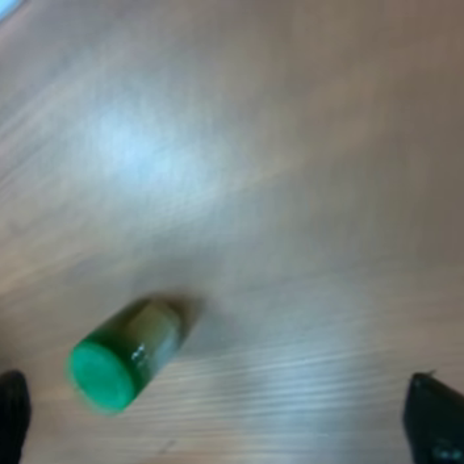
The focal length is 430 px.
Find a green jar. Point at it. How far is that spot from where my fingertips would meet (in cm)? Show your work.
Where the fingertips would meet: at (215, 391), depth ≈ 9.5 cm
Green jar: at (122, 354), depth ≈ 33.0 cm
Ahead = object depth - fingertip depth = 33.0 - 9.5 = 23.5 cm
Right of the fingertips ≈ -7.2 cm
Down from the fingertips ≈ 5.7 cm
Total distance = sqrt(ahead^2 + right^2 + down^2) = sqrt(23.5^2 + (-7.2)^2 + 5.7^2) = 25.2 cm
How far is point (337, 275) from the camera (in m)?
0.315
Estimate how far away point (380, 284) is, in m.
0.302
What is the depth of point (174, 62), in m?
0.315
